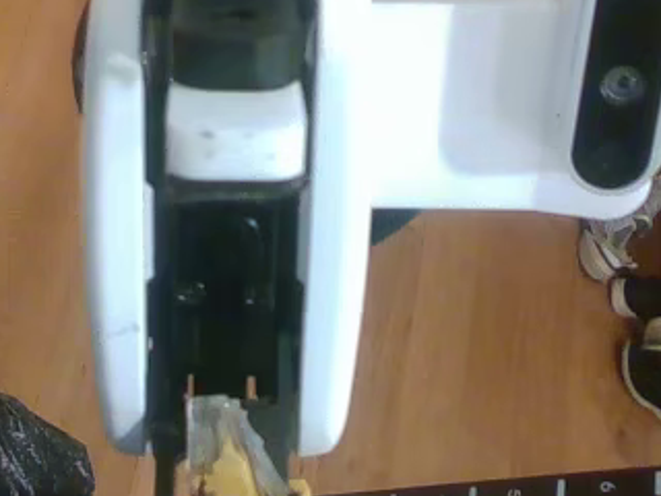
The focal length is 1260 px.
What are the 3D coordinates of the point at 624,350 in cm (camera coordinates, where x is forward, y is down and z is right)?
(314.4, 25.2, 72.0)

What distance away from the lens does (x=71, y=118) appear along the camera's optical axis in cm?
182.5

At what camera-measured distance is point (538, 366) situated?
110.36 inches

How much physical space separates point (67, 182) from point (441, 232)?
3.269 feet

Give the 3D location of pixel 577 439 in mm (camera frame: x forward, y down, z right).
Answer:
(2882, 432, 556)

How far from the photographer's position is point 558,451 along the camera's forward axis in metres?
2.804

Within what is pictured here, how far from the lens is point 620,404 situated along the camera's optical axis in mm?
3081

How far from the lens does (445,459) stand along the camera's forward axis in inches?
96.59

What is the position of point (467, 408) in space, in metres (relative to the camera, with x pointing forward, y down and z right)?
(2.551, 0.323, 0.276)

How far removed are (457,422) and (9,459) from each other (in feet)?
6.524

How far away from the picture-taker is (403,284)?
2.450 meters

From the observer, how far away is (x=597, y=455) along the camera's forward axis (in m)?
2.951

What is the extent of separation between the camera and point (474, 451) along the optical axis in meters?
2.538

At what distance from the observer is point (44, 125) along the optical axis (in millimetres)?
1783
